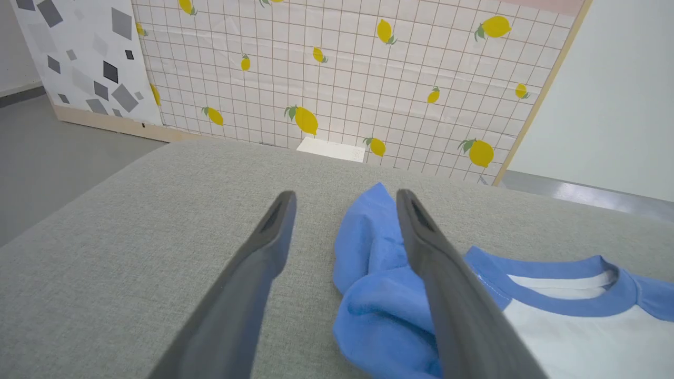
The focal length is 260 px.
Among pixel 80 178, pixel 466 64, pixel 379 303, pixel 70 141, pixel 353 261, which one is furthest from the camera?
pixel 70 141

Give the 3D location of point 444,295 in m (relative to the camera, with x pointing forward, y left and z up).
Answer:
(0.064, -0.027, -0.029)

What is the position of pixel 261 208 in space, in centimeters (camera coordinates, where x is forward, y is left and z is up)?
(26.6, 7.7, -3.0)

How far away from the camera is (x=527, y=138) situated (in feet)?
3.138

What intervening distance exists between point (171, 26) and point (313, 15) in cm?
46.0

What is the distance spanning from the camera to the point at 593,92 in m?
0.837

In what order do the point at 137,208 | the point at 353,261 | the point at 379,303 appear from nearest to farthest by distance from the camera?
the point at 379,303
the point at 353,261
the point at 137,208

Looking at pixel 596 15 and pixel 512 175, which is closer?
pixel 596 15

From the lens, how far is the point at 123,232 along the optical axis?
227mm

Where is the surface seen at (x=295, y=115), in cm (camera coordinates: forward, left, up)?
(88.4, 14.2, 22.1)

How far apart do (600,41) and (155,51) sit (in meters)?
1.447

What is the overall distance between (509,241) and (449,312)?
0.832 ft

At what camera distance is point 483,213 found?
0.982 ft

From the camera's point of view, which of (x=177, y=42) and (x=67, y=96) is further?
(x=67, y=96)

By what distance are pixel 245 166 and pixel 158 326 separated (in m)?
0.210

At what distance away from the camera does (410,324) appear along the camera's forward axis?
0.505 feet

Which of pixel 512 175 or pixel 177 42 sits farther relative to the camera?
pixel 512 175

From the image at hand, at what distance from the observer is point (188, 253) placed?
21.1 centimetres

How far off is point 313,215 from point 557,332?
0.217 meters

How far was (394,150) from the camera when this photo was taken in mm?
891

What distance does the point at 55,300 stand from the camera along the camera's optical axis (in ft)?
0.557

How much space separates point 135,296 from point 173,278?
0.026 meters

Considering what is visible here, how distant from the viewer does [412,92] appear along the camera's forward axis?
0.775 meters
